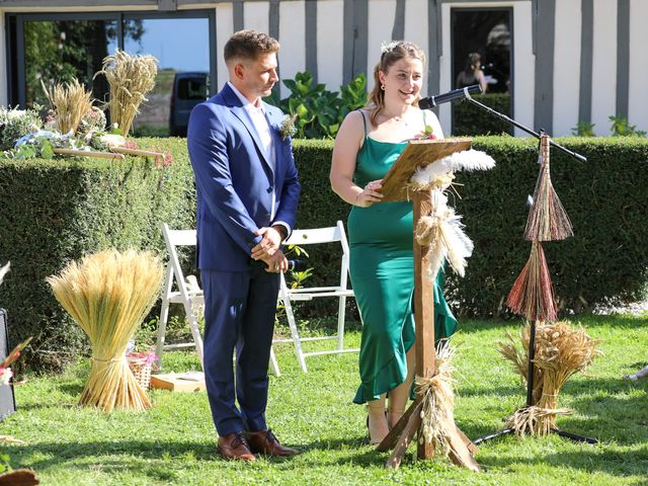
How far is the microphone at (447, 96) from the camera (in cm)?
808.8
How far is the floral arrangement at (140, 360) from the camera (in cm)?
1075.5
